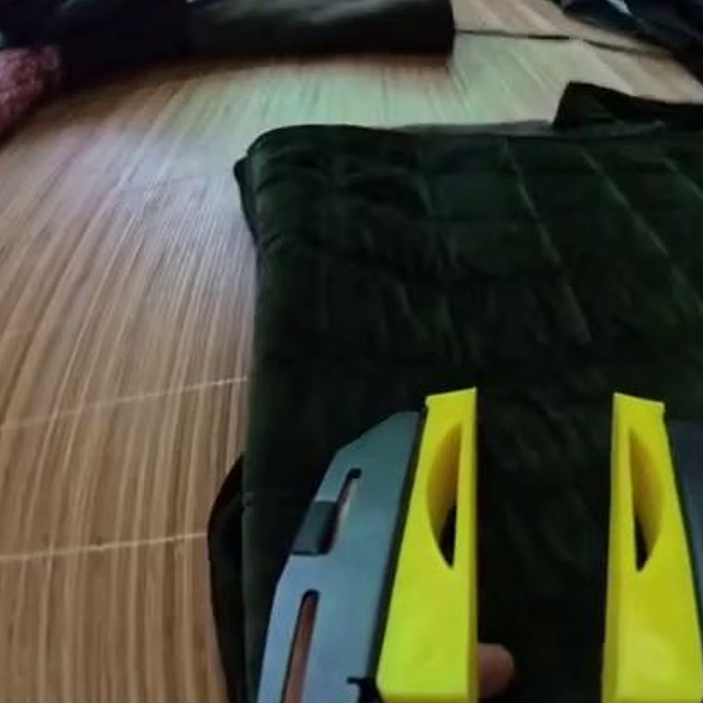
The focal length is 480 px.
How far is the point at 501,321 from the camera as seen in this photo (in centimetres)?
20.8

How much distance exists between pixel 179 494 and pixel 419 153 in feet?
0.818

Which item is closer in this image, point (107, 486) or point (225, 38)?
point (107, 486)

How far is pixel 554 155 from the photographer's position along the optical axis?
1.034 feet

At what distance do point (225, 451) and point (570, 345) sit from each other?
0.164 meters

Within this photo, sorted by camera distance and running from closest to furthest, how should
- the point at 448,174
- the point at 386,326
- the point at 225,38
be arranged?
1. the point at 386,326
2. the point at 448,174
3. the point at 225,38

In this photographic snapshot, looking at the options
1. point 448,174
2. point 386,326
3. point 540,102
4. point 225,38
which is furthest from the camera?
point 225,38

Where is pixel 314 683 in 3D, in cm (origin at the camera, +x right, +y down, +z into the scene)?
(-0.9, 4.8, 6.3)

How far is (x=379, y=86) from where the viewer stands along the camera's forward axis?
51.1 centimetres

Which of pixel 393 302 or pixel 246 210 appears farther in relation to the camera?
pixel 246 210

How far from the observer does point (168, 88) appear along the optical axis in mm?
588

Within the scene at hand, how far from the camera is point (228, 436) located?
23.3cm

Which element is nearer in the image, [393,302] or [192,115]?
[393,302]

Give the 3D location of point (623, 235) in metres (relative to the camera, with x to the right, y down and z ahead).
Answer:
(0.151, -0.072, 0.245)

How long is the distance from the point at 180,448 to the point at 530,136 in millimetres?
314

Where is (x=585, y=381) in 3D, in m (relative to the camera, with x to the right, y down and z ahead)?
(0.094, 0.011, 0.180)

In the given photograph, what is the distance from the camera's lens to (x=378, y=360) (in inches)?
7.62

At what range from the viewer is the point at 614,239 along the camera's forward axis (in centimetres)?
24.3

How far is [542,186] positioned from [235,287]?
0.659 feet

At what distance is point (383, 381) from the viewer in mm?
187

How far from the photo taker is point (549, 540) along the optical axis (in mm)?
138

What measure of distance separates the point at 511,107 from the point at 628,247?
30.0 centimetres

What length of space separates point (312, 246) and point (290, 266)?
1.8cm
